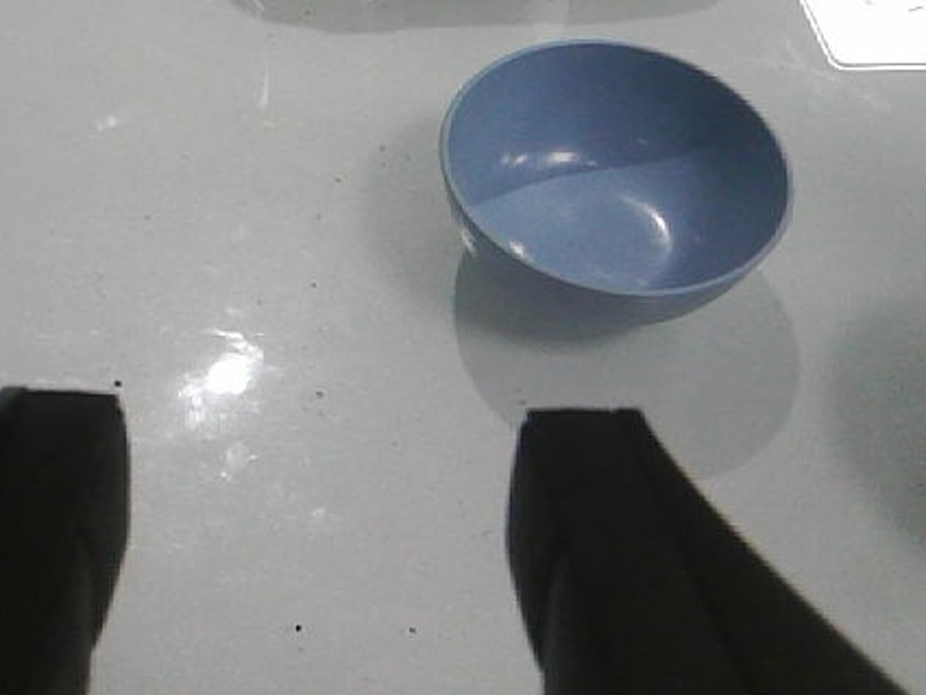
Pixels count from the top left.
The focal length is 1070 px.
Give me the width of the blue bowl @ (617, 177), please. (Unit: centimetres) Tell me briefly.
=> For the blue bowl @ (617, 177), the width is 13.3 centimetres.
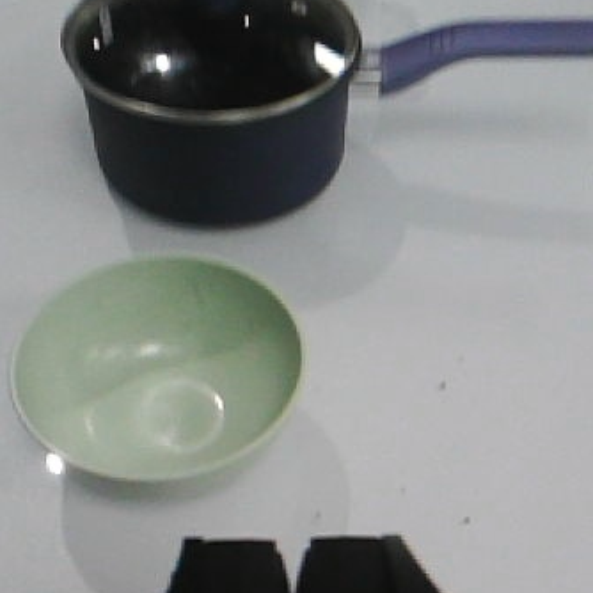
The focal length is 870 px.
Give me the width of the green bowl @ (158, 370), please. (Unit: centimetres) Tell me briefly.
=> For the green bowl @ (158, 370), the width is 13.6 centimetres.
